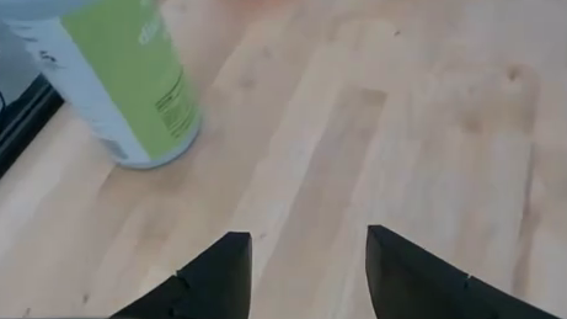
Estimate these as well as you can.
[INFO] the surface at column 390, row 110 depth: 41.3 centimeters
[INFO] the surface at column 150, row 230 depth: 36.3 centimeters
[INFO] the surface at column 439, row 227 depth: 34.2 centimeters
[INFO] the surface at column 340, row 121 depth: 41.1 centimeters
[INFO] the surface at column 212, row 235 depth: 35.6 centimeters
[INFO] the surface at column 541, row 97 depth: 40.5 centimeters
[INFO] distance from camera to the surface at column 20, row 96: 169.0 centimeters
